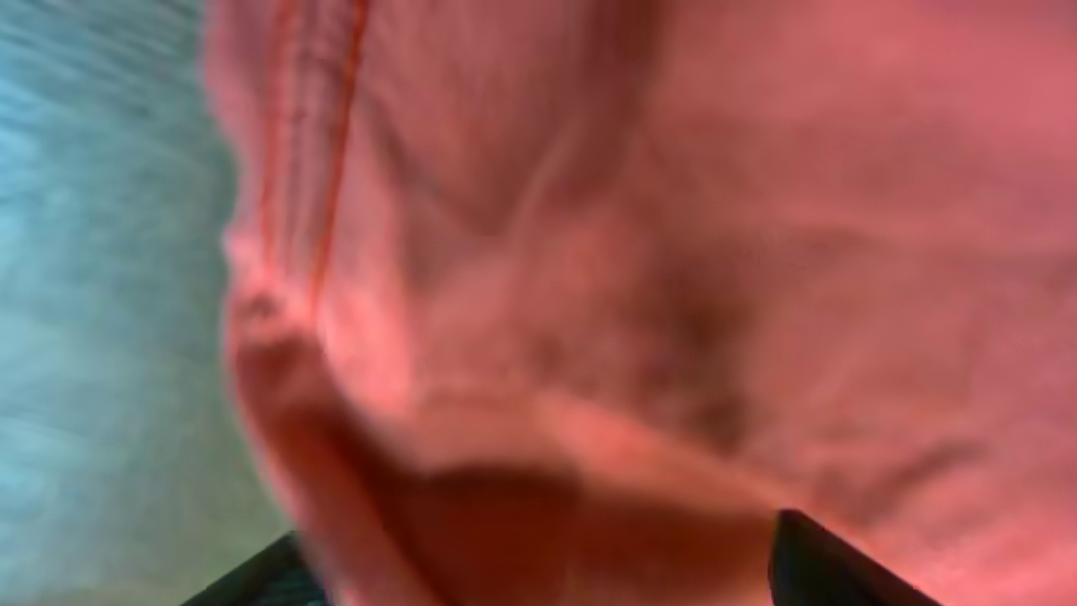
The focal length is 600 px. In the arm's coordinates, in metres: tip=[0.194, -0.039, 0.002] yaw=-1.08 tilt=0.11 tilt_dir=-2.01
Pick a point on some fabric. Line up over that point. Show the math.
Fabric: pixel (689, 260)
Spot straight below the gripper: (550, 487)
Error right in the picture ≈ 0.020 m
Error up in the picture ≈ 0.042 m
Picture right, in the arm's axes = (cos(yaw), sin(yaw)) = (cos(-1.08), sin(-1.08)) = (0.471, -0.882)
Picture up, in the arm's axes = (-sin(yaw), cos(yaw)) = (0.882, 0.471)
Move = error right · picture right + error up · picture up = 0.020 · (0.471, -0.882) + 0.042 · (0.882, 0.471) = (0.046, 0.002) m
Target = tip + move = (0.194, -0.039) + (0.046, 0.002) = (0.240, -0.037) m
Length of the move = √(0.046² + 0.002²) = 0.046 m
Lined up already (within 0.02 m)? 0.046 ≥ 0.02, so no
